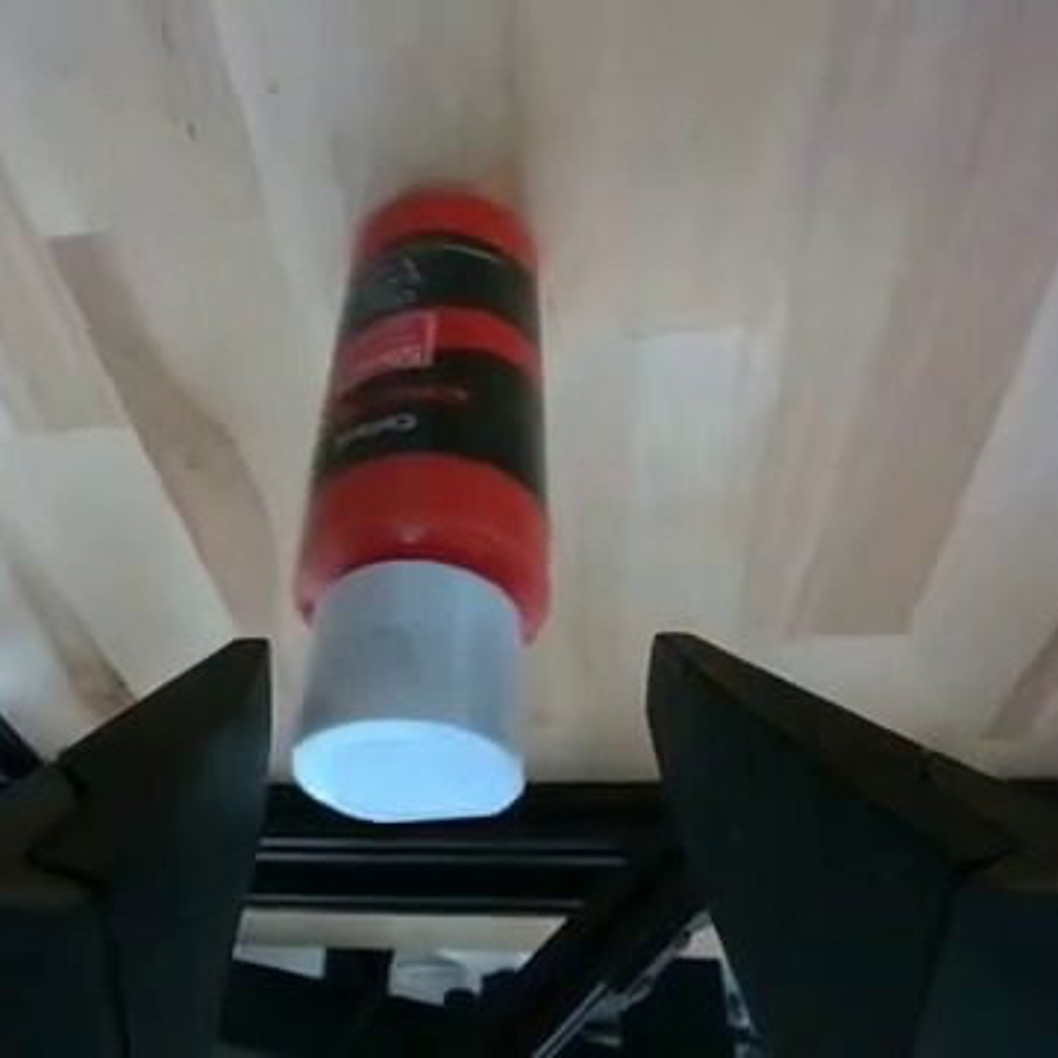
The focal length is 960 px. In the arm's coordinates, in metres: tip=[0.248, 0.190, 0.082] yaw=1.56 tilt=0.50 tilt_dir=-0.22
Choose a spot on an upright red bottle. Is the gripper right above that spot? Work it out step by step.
Upright red bottle: pixel (427, 501)
Where the gripper would land: (486, 652)
Gap right in the image ≈ -0.008 m
Gap up in the image ≈ 0.006 m
Image right, in the arm's axes = (cos(yaw), sin(yaw)) = (cos(1.56), sin(1.56)) = (0.011, 1.000)
Image up, in the arm's axes = (-sin(yaw), cos(yaw)) = (-1.000, 0.011)
Move = gap right × image right + gap up × image up = -0.008 × (0.011, 1.000) + 0.006 × (-1.000, 0.011) = (-0.006, -0.008) m
Target = tip + move = (0.248, 0.190) + (-0.006, -0.008) = (0.242, 0.182) m
Length of the move = √((-0.006)² + (-0.008)²) = 0.010 m
Lined up (within 0.02 m)? 0.010 < 0.02, so yes
